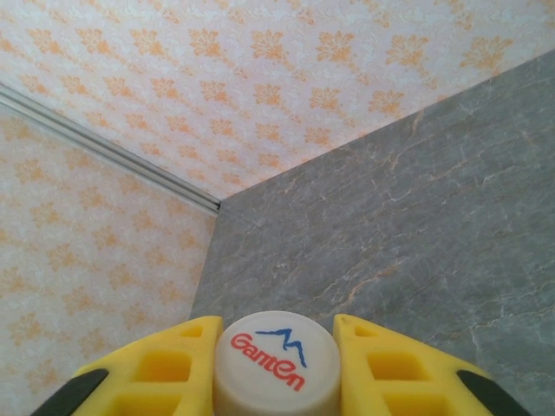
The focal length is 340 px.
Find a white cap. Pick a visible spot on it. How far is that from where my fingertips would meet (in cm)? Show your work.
Where the fingertips would meet: at (282, 332), depth ~ 9.3 cm
White cap: at (276, 368), depth ~ 6.8 cm
Ahead = object depth - fingertip depth = 6.8 - 9.3 = -2.5 cm
Right of the fingertips ~ -0.1 cm
Down from the fingertips ~ -0.2 cm
Distance = sqrt(ahead**2 + right**2 + down**2) = sqrt((-2.5)**2 + (-0.1)**2 + (-0.2)**2) = 2.5 cm
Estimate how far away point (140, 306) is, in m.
0.774
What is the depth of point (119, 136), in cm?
75.9
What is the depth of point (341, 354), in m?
0.072
